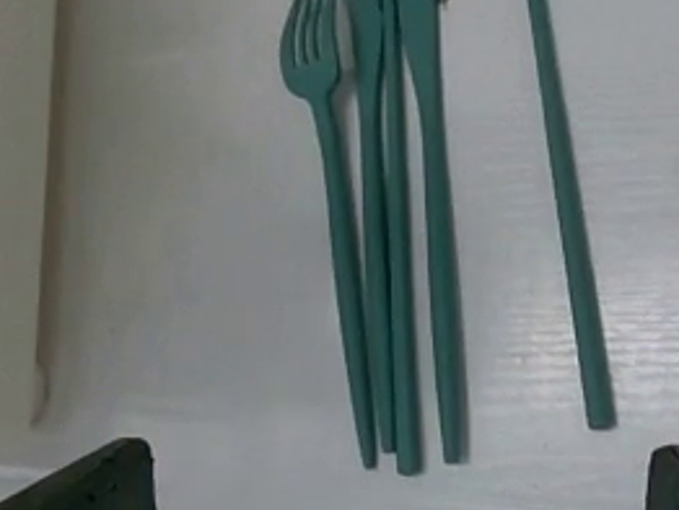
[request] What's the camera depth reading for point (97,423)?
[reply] About 41 centimetres.
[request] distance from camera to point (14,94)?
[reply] About 41 centimetres.
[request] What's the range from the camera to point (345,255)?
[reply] About 36 centimetres.
